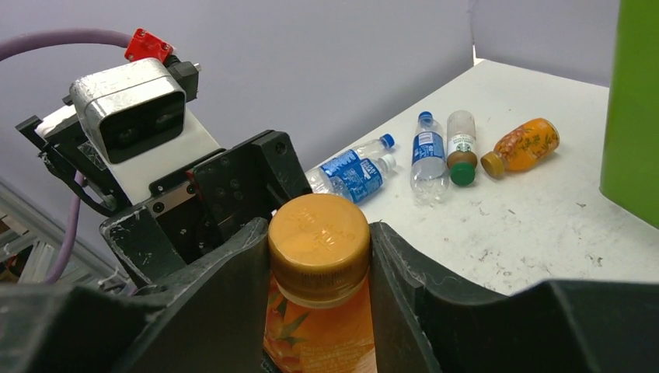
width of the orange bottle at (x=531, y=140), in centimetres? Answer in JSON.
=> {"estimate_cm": 6.7}
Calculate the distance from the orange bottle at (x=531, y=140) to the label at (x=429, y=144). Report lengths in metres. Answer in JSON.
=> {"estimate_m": 0.164}
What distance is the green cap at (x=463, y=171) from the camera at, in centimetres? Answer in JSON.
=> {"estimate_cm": 56.7}
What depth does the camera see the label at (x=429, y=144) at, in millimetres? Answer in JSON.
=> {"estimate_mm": 621}
